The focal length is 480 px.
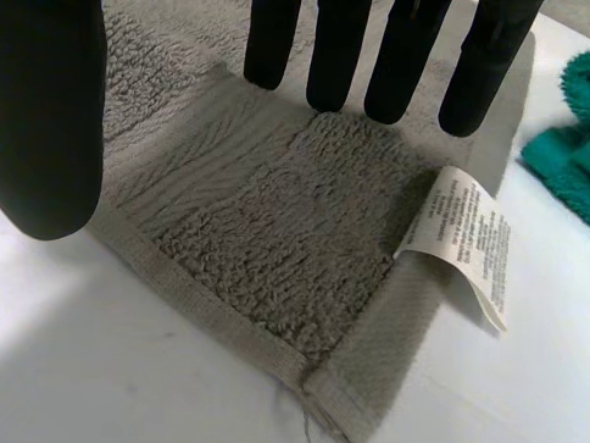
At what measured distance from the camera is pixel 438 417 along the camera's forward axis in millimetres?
120

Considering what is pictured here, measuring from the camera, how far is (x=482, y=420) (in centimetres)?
12.4

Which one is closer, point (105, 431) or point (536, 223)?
point (105, 431)

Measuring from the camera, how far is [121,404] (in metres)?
0.094

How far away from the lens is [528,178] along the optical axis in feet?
0.723

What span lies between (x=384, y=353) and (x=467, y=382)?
26 mm

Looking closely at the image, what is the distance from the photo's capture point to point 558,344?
0.505 ft

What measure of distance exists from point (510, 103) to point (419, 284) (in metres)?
0.172

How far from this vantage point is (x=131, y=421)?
93 millimetres

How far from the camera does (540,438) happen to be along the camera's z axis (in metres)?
0.127

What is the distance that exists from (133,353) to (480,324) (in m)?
0.101

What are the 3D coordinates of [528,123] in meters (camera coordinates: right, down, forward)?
(0.129, -0.054, 0.270)

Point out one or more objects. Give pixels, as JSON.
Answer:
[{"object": "white label", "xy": [465, 239]}]

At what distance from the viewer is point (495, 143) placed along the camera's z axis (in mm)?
228

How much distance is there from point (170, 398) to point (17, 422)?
28 millimetres

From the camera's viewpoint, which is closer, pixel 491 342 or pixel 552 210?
pixel 491 342

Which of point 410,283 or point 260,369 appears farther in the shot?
point 410,283

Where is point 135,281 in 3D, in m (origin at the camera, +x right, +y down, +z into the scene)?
(-0.037, 0.014, 0.112)
